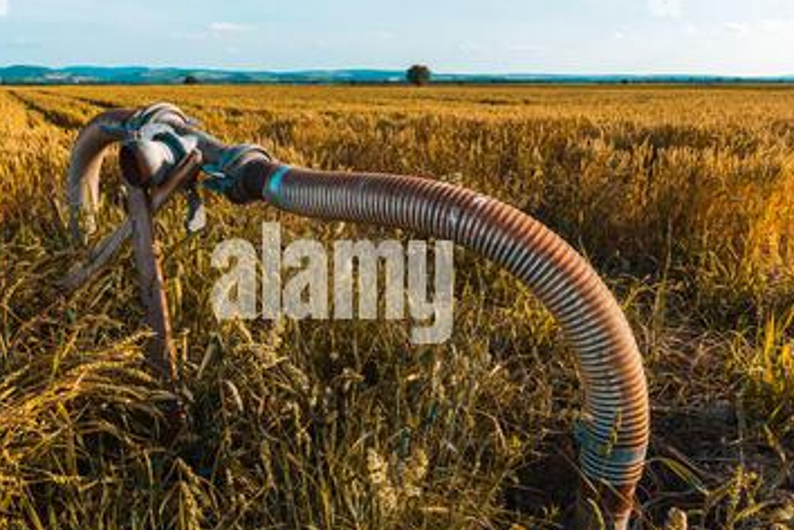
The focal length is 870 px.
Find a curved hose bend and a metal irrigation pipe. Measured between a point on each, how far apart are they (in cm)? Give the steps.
Curved hose bend: at (541, 275), depth: about 185.2 cm
Metal irrigation pipe: at (398, 207), depth: about 196.3 cm
Offset in the image plane: about 33.5 cm
Depth offset = 196.3 - 185.2 = 11.1 cm
Total distance = sqrt(offset in the image plane^2 + depth offset^2) = sqrt(33.5^2 + 11.1^2) = 35.3 cm
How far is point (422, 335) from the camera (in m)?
2.663
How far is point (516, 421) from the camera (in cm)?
255.6
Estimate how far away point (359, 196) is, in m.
2.014
